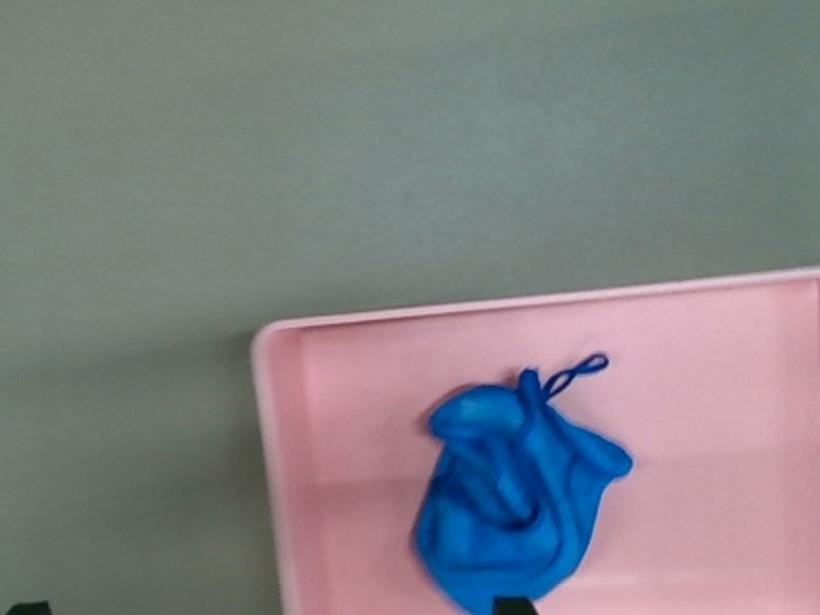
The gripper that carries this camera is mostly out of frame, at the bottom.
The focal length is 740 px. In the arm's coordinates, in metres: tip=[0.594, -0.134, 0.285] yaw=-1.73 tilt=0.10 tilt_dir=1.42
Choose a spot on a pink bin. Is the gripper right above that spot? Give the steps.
Pink bin: at (750, 587)
Where the gripper would land: (347, 387)
Offset right in the image ≈ 0.240 m
Offset up in the image ≈ -0.120 m
Image right, in the arm's axes = (cos(yaw), sin(yaw)) = (cos(-1.73), sin(-1.73)) = (-0.159, -0.987)
Image up, in the arm's axes = (-sin(yaw), cos(yaw)) = (0.987, -0.159)
Move = offset right · image right + offset up · image up = 0.240 · (-0.159, -0.987) + (-0.120) · (0.987, -0.159) = (-0.157, -0.218) m
Target = tip + move = (0.594, -0.134) + (-0.157, -0.218) = (0.437, -0.352) m
Length of the move = √((-0.157)² + (-0.218)²) = 0.269 m
Lined up (within 0.02 m)? 0.269 ≥ 0.02, so no
